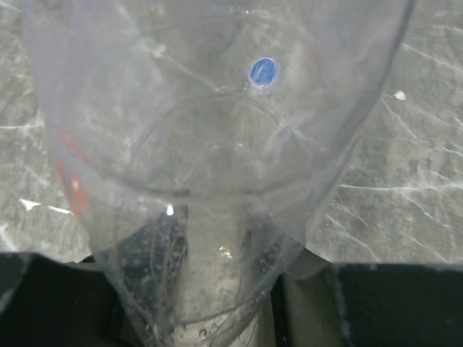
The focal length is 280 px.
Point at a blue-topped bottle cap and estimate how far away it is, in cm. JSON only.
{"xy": [264, 69], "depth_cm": 28.7}
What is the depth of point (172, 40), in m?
0.316
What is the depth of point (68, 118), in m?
0.314
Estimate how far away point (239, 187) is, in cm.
26.3
